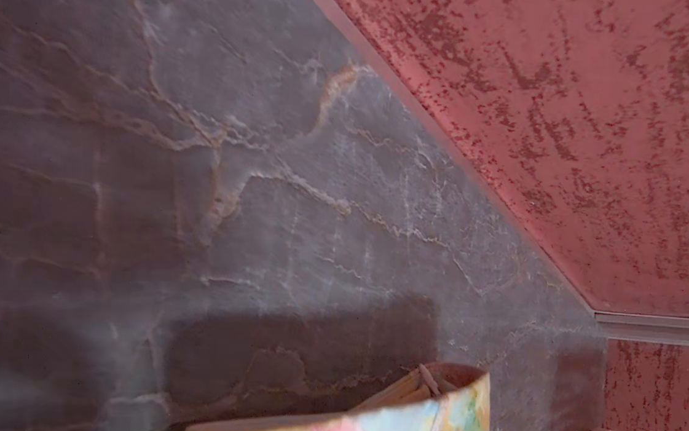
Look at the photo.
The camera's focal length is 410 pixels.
Depth estimate for pixel <348, 222>, please. No need to be exact.
0.18 m

What depth would a depth sensor at the camera report for pixel <187, 347>? No need to be exact.
0.11 m

Pixel <400, 249> or pixel <200, 110>, farther from camera?
pixel <400, 249>

I need to know which of pixel <481, 430> and pixel <26, 417> is farther from the camera.
pixel <481, 430>

Please compute the straight-line distance between pixel <67, 218> and pixel <348, 222>. No need to be exact.
0.12 m

How distant is pixel <26, 417> from pixel <481, 430>? No need to be exact.
0.19 m

I'd like the distance from the camera to pixel <67, 218>. No need to be exact.
0.09 m

Please give distance of pixel <200, 110> from pixel <400, 249>. No need to be exact.
0.13 m

